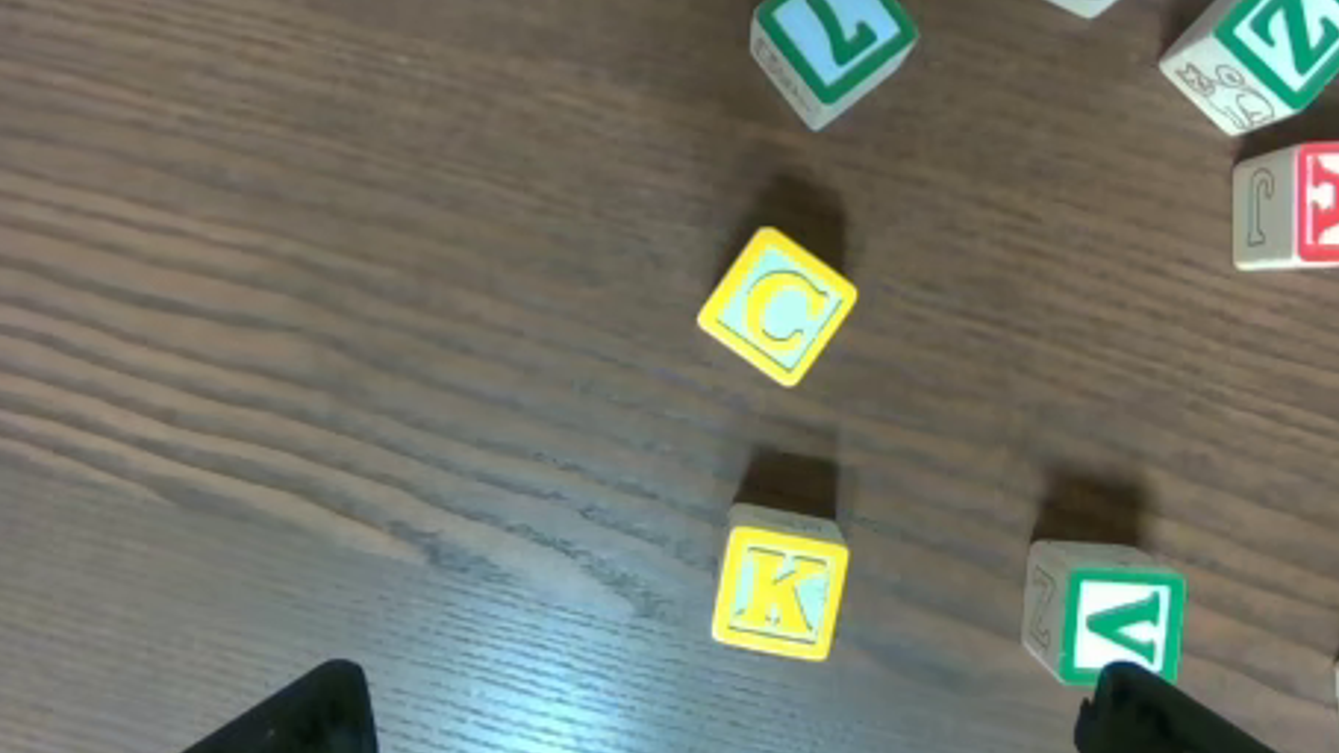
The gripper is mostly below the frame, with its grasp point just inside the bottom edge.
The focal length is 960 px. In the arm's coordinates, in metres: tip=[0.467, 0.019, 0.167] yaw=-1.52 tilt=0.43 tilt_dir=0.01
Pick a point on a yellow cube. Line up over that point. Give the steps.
Yellow cube: pixel (775, 310)
Where the gripper would land: (704, 484)
Offset right in the picture: about 0.017 m
Offset up in the picture: about 0.047 m
Picture right, in the arm's axes = (cos(yaw), sin(yaw)) = (cos(-1.52), sin(-1.52)) = (0.051, -0.999)
Picture up, in the arm's axes = (-sin(yaw), cos(yaw)) = (0.999, 0.051)
Move = offset right * picture right + offset up * picture up = 0.017 * (0.051, -0.999) + 0.047 * (0.999, 0.051) = (0.048, -0.015) m
Target = tip + move = (0.467, 0.019) + (0.048, -0.015) = (0.515, 0.004) m
Length of the move = sqrt(0.048^2 + (-0.015)^2) = 0.050 m
Lined up already (within 0.02 m)? 0.050 >= 0.02, so no
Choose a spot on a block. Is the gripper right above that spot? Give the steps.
Block: pixel (1284, 27)
Where the gripper would land: (704, 484)
Offset right in the picture: about 0.140 m
Offset up in the picture: about 0.117 m
Picture right, in the arm's axes = (cos(yaw), sin(yaw)) = (cos(-1.52), sin(-1.52)) = (0.051, -0.999)
Picture up, in the arm's axes = (-sin(yaw), cos(yaw)) = (0.999, 0.051)
Move = offset right * picture right + offset up * picture up = 0.140 * (0.051, -0.999) + 0.117 * (0.999, 0.051) = (0.124, -0.134) m
Target = tip + move = (0.467, 0.019) + (0.124, -0.134) = (0.591, -0.115) m
Length of the move = sqrt(0.124^2 + (-0.134)^2) = 0.183 m
Lined up (within 0.02 m)? 0.183 >= 0.02, so no
